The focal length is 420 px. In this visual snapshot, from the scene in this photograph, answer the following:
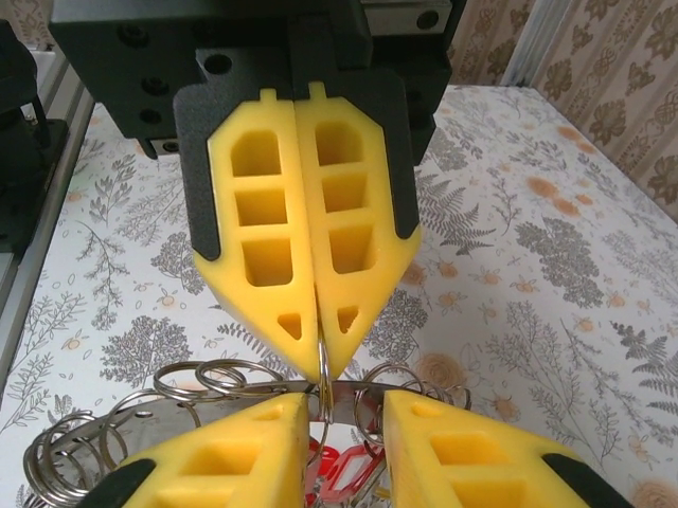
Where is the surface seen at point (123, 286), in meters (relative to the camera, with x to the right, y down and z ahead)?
(-0.183, 0.027, 0.344)

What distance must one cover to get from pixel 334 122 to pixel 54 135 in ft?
1.60

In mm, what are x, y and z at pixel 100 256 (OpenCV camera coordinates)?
(-212, 3, 360)

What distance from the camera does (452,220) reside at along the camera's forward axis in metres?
0.46

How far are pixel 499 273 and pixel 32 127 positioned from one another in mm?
520

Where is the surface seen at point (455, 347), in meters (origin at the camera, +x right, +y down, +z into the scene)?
(0.095, 0.079, 0.349)

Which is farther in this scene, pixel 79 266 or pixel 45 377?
pixel 79 266

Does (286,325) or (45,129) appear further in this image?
(45,129)

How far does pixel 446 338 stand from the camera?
0.35 metres

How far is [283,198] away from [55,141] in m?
0.47

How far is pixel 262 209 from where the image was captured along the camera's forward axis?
94 millimetres

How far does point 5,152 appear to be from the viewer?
365mm

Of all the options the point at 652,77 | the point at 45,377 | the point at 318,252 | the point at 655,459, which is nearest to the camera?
the point at 318,252

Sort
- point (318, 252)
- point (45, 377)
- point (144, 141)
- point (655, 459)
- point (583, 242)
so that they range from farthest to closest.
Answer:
point (583, 242) → point (655, 459) → point (45, 377) → point (144, 141) → point (318, 252)

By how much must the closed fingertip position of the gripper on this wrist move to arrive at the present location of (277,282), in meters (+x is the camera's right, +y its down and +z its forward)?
(-0.017, -0.028, 0.011)

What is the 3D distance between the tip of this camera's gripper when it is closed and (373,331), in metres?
0.26

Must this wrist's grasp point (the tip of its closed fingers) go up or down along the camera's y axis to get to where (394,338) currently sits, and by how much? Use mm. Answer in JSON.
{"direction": "down", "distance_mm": 35}

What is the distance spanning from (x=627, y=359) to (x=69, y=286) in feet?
1.59

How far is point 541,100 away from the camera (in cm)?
71.7

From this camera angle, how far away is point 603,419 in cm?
32.3

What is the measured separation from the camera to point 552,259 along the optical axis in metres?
0.44

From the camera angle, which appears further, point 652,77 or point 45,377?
point 652,77

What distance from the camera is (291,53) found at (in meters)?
0.10

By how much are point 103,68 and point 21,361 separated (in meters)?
0.28

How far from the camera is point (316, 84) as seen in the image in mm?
94

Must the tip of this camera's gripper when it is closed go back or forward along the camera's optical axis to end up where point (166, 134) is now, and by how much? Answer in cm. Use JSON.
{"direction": "forward", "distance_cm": 3.1}
